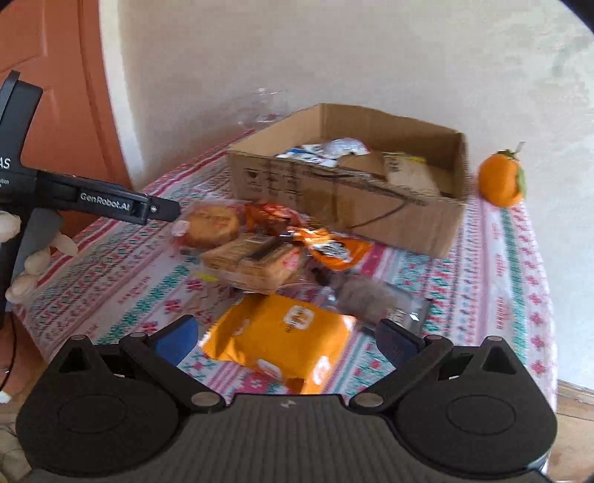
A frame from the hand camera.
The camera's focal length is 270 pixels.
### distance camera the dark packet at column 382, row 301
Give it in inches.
7.8 inches.

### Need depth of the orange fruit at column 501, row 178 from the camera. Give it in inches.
11.9 inches.

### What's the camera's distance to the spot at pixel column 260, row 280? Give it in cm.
18.5 centimeters.

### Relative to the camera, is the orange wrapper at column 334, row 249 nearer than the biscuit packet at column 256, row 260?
No.

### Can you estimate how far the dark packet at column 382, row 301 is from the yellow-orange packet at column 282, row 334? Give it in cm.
8.2 centimeters.

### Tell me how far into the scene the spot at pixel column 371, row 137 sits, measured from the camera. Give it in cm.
42.8 centimeters.

